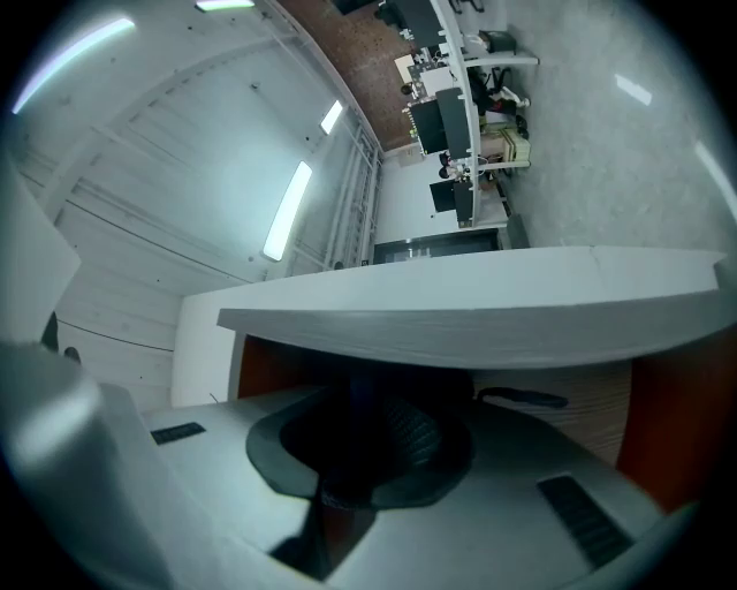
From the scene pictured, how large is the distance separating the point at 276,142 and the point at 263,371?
2765 mm

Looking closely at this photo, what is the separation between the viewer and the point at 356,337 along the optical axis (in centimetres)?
4.1

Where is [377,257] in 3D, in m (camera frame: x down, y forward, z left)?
(-0.695, 3.461, -0.182)

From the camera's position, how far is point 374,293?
19.7cm

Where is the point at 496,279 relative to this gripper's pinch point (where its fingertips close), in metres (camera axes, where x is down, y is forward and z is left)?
(-0.065, 0.033, -0.126)

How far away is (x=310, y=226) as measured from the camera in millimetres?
2251

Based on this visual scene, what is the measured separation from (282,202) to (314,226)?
37.14 inches

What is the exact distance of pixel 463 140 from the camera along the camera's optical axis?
134.9 cm

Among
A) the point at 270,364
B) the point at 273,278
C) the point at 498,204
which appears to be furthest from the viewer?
the point at 498,204

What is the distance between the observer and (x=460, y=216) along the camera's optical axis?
2.450 metres

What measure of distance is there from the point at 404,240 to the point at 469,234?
117.9cm

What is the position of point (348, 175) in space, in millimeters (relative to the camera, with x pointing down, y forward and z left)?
(-2201, 2927, 374)

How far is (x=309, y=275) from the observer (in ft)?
0.859

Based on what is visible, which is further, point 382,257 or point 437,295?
point 382,257

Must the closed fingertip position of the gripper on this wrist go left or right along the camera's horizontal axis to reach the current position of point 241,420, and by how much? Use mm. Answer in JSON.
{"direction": "left", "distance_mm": 36}

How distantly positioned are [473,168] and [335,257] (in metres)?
2.214

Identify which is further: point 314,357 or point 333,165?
point 333,165

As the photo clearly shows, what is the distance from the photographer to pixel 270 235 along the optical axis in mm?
1296

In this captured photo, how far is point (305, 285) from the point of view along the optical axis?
259mm

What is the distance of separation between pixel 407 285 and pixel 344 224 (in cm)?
289.5

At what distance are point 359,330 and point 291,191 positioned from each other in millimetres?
1878

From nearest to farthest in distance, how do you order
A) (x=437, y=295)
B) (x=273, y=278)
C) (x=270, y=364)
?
(x=270, y=364), (x=437, y=295), (x=273, y=278)

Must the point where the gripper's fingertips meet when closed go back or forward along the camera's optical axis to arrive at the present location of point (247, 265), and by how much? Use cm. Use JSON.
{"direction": "forward", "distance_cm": 142.6}

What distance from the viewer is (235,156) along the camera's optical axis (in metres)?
1.264

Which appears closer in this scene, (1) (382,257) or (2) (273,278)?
(2) (273,278)

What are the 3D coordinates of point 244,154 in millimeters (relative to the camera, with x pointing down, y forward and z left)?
(-1480, 1348, 1332)

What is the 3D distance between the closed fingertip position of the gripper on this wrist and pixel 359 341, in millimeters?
78
